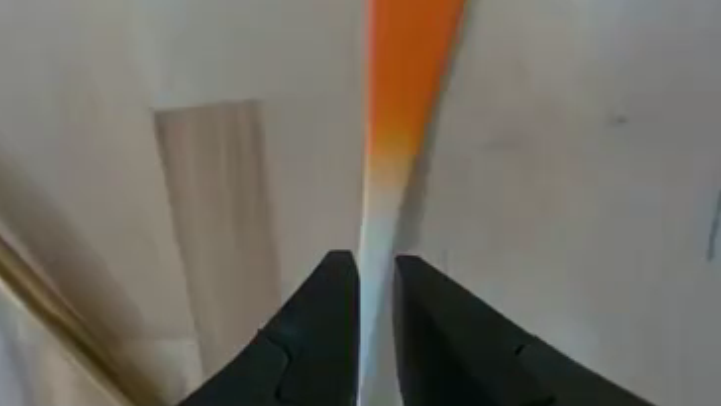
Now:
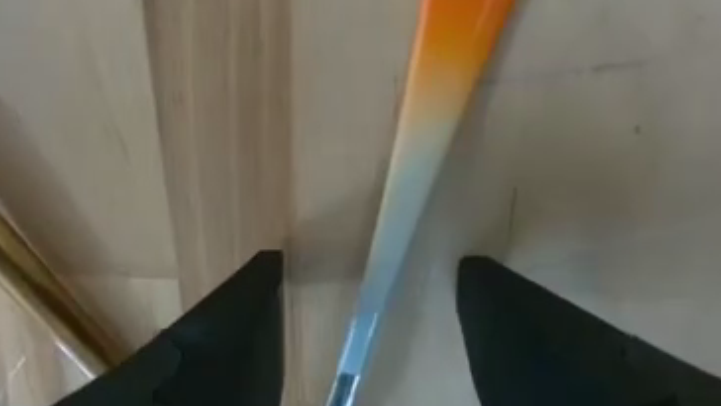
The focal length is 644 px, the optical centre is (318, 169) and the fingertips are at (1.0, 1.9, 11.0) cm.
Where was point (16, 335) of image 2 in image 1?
[73, 393]
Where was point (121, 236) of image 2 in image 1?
[151, 306]
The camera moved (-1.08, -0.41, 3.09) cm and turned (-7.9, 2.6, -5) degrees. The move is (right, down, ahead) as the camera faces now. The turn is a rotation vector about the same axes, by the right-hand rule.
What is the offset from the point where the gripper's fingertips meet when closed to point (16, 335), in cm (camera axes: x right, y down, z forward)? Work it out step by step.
In image 1: (73, 393)
Lens distortion: small
Without the rotation = (73, 393) rotated by (7.9, -2.6, 5) degrees = (34, 278)
Parallax in y = 278 - 335 = -57 px
Pixels from centre = 278 - 169 = 109 px
Depth = (focal length · move down - pixels from centre · move ahead) / parallax = (644 · (-0.41) - 109 · 3.09) / (-57) = (-264.04 - 336.81) / (-57) = -600.85 / (-57) = 10.5 cm
Right of the camera = (x - centre x) · depth / focal length = (16 - 318) · 10.5 / 644 = -4.9 cm
Down from the camera = (y - centre y) · depth / focal length = (335 - 169) · 10.5 / 644 = 2.7 cm
Offset = (right, down, depth) - fingertips = (-4.9, 2.7, 10.5) - (1.0, 1.9, 11.0) = (-5.9, 0.8, -0.5) cm
Between the fingers? no
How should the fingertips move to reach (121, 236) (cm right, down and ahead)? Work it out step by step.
In image 1: (151, 306)
Lens distortion: small
Without the rotation = (151, 306) rotated by (7.9, -2.6, 5) degrees = (115, 200)
Parallax in y = 200 - 236 = -36 px
Pixels from centre = 200 - 169 = 31 px
Depth = (focal length · move down - pixels from centre · move ahead) / parallax = (644 · (-0.41) - 31 · 3.09) / (-36) = (-264.04 - 95.79) / (-36) = -359.83 / (-36) = 10.0 cm
Right of the camera = (x - centre x) · depth / focal length = (121 - 318) · 10.0 / 644 = -3.1 cm
Down from the camera = (y - centre y) · depth / focal length = (236 - 169) · 10.0 / 644 = 1.0 cm
Offset = (right, down, depth) - fingertips = (-3.1, 1.0, 10.0) - (1.0, 1.9, 11.0) = (-4.1, -0.9, -1.0) cm
Between the fingers? maybe
